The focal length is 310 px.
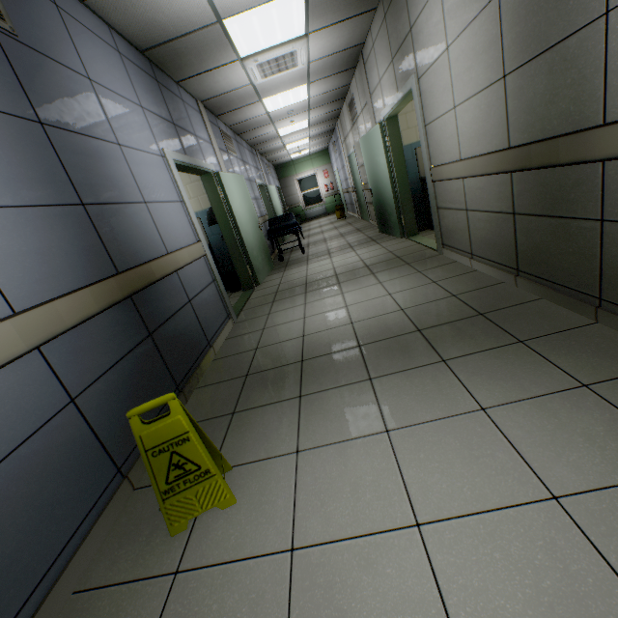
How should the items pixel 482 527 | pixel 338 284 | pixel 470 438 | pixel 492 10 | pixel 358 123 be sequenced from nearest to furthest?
pixel 482 527, pixel 470 438, pixel 492 10, pixel 338 284, pixel 358 123

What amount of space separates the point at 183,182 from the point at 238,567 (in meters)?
5.94

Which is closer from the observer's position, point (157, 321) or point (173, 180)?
point (157, 321)

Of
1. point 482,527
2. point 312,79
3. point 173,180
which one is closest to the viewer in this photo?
point 482,527

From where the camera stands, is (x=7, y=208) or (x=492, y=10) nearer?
(x=7, y=208)

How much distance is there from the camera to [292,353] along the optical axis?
281 cm

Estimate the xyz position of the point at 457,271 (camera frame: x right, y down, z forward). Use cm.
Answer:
(168, -42, 351)

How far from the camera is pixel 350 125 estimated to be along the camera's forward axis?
848cm

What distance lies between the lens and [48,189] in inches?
70.7

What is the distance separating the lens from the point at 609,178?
5.40 ft

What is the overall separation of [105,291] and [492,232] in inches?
127

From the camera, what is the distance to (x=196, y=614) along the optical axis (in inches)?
43.8

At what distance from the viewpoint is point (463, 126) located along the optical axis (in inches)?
115

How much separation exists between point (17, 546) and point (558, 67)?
3481 mm

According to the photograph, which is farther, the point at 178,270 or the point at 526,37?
the point at 178,270

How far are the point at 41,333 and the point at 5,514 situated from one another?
0.73 metres

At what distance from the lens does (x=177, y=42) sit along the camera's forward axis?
356 cm

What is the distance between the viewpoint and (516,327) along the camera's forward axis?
85.4 inches

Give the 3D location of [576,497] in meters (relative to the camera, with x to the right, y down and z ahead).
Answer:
(0.96, 0.67, 1.10)

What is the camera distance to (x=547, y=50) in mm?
1809

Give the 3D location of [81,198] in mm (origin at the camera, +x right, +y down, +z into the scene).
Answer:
(-1496, -728, 2033)

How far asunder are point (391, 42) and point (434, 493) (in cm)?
511
